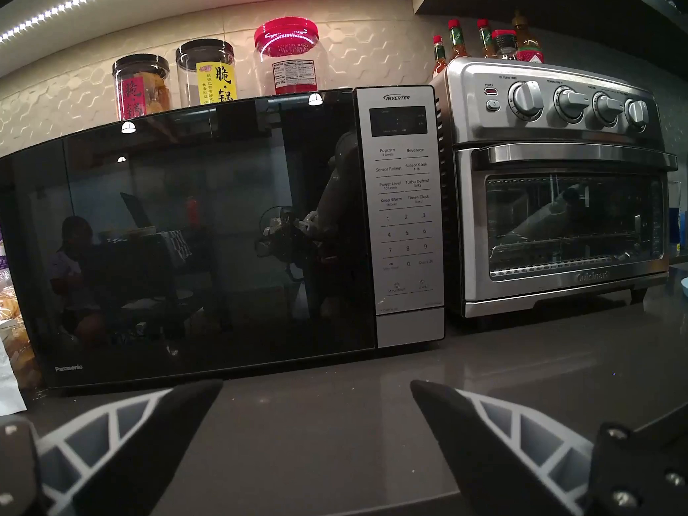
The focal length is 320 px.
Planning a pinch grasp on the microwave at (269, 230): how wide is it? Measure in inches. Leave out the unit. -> 11.2
